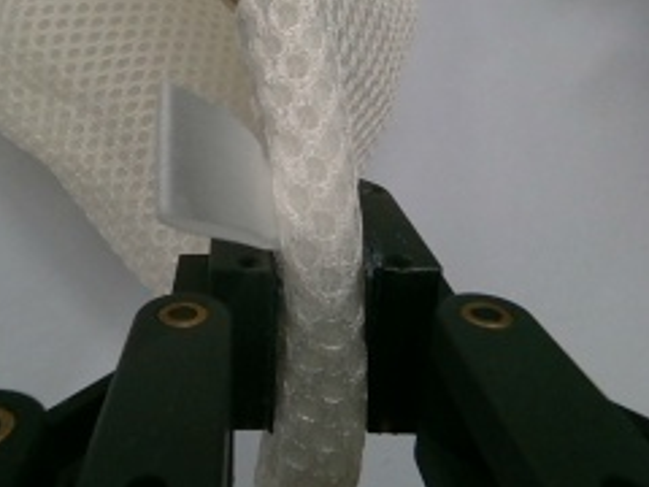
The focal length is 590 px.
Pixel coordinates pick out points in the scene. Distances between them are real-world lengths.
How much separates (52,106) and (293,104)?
8.9 cm

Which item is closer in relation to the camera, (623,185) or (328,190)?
(328,190)

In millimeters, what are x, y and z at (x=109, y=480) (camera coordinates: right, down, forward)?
(-19, 21, 50)

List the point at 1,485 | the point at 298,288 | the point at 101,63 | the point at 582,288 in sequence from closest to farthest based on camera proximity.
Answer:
the point at 1,485, the point at 298,288, the point at 101,63, the point at 582,288

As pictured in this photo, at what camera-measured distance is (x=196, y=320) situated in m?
0.073

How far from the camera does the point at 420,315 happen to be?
0.086 metres

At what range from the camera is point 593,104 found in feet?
0.833

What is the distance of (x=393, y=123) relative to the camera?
0.215m

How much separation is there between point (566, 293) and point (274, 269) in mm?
163

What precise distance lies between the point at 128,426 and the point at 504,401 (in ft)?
0.126

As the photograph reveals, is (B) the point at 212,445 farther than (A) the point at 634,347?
No

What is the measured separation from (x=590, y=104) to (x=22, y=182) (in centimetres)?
21.9

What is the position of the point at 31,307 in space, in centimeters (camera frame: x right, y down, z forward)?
(-8.0, 1.7, 15.1)

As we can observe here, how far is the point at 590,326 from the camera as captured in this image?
22.2 centimetres

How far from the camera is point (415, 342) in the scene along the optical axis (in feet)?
0.286

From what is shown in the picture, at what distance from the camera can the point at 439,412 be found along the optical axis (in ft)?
0.261

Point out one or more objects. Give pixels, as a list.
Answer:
- small white tag [206, 166]

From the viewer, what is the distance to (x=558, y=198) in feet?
0.762
